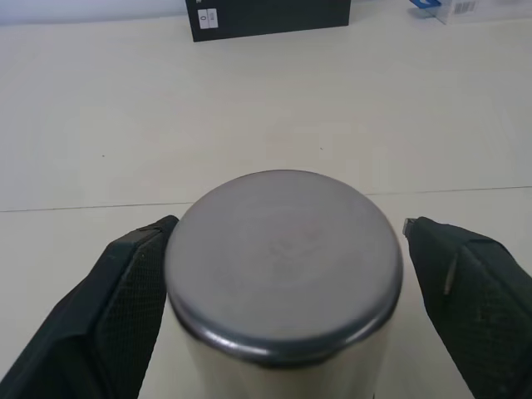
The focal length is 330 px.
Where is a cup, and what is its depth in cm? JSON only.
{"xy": [283, 275], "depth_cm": 6.2}
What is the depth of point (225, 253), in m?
0.067
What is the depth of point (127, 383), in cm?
6.4
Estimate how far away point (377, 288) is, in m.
0.067
